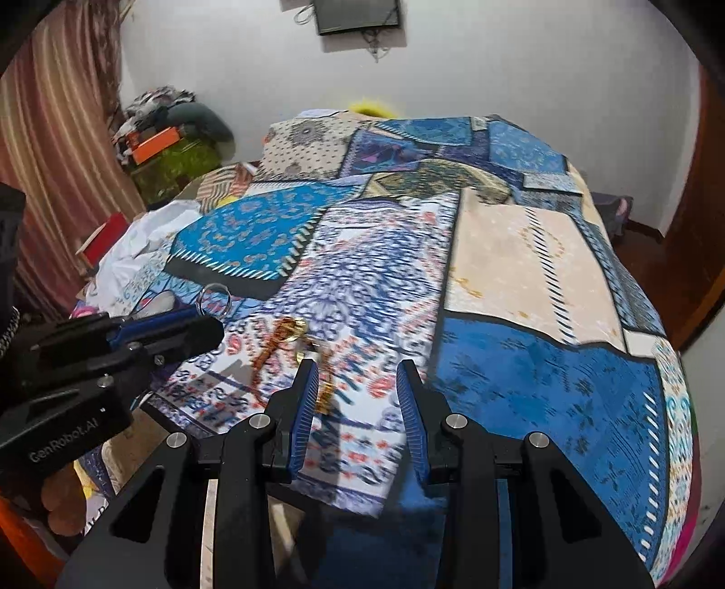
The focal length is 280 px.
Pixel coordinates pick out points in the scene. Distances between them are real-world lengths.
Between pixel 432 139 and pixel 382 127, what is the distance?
0.13 metres

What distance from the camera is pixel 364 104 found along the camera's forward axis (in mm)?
1192

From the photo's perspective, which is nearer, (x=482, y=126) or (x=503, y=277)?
(x=503, y=277)

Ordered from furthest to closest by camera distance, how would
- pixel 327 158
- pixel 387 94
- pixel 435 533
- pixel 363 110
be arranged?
pixel 363 110, pixel 387 94, pixel 327 158, pixel 435 533

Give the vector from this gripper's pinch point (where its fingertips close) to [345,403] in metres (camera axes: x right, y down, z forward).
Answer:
(-0.005, 0.019, 0.013)

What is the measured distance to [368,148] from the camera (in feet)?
1.92

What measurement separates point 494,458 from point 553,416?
9.0cm

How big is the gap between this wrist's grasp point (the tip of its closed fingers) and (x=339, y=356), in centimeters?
3.8

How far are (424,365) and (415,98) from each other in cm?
143.8

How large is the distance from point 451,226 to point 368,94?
1328 millimetres

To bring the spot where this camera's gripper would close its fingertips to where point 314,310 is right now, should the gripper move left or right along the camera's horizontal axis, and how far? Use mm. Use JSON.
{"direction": "left", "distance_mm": 28}

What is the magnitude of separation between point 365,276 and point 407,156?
0.51m

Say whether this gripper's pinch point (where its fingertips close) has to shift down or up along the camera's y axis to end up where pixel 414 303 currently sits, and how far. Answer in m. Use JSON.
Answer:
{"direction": "up", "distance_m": 0.034}

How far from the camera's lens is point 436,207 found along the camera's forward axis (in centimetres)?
25.6

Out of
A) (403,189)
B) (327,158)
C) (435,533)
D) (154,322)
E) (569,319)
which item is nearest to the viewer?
(435,533)

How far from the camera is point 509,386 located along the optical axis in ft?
0.42

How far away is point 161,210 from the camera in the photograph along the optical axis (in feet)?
2.66

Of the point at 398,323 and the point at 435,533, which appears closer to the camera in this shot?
the point at 435,533

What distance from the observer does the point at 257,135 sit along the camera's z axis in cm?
143.5

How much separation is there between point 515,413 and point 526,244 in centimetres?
20.0

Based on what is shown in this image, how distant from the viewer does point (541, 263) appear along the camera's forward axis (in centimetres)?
22.9

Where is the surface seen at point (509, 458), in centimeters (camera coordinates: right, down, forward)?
(4.5, 4.5, 6.2)

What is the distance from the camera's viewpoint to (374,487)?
0.317ft

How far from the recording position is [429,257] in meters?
0.22

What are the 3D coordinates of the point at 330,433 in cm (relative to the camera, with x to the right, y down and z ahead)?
(-1.1, 6.5, 12.6)

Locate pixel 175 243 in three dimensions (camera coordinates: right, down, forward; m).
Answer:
(-0.265, -0.084, 0.352)

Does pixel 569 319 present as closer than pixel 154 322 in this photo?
No
